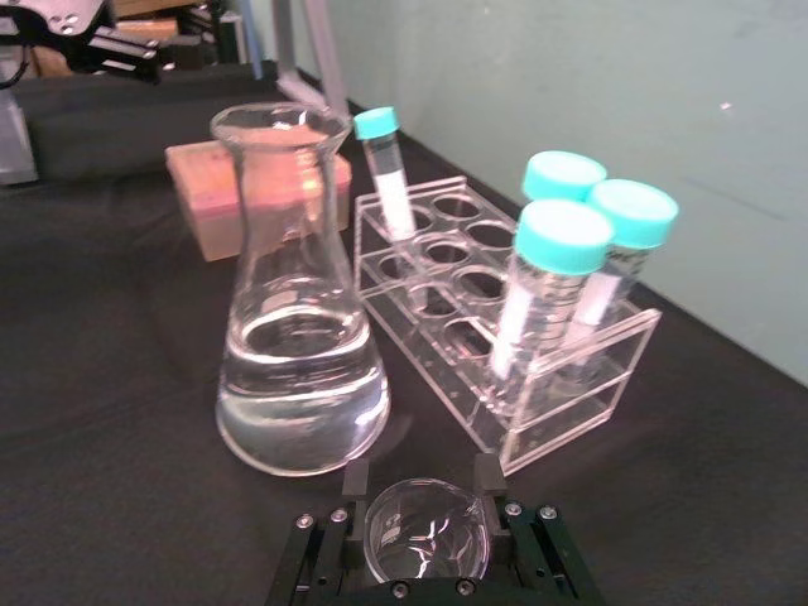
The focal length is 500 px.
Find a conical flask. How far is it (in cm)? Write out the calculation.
Position in the image: (301, 352)
Endpoints: (298, 103), (304, 476)
Size in pixels = sqrt((304 - 298)^2 + (476 - 103)^2) = 373 px
Actual size: about 15.7 cm
Distance = focal length * actual size / size in pixels = 500 * 15.7 / 373 = 21.0 cm
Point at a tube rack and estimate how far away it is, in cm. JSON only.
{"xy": [508, 445], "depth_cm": 22.3}
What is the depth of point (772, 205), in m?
0.517
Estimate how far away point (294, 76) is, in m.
0.633
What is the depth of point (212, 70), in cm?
69.5
